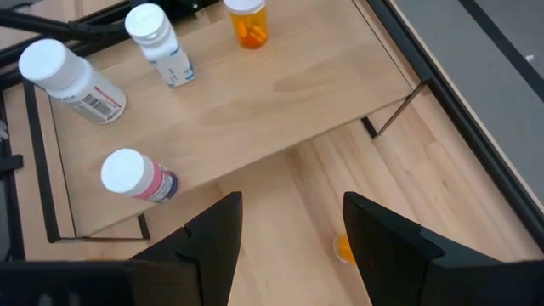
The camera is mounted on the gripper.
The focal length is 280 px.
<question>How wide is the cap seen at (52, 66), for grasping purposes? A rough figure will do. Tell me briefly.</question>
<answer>I'd say 5 cm.</answer>
